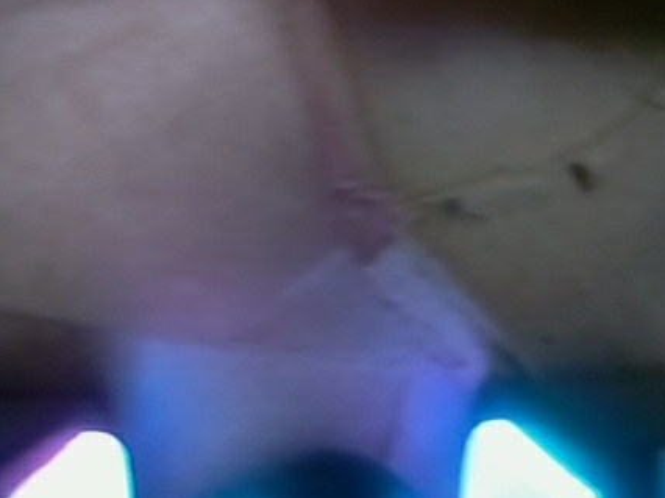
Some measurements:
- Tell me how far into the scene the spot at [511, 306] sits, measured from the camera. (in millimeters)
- Its depth is about 64 mm.
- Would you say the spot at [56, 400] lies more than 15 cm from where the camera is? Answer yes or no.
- no
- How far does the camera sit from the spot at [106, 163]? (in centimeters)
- The spot at [106, 163] sits about 5.5 cm away.
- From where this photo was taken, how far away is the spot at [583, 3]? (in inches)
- Maybe 2.3 in.
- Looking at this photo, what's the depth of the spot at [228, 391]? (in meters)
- The spot at [228, 391] sits about 0.062 m away.
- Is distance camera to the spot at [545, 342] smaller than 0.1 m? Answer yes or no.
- yes
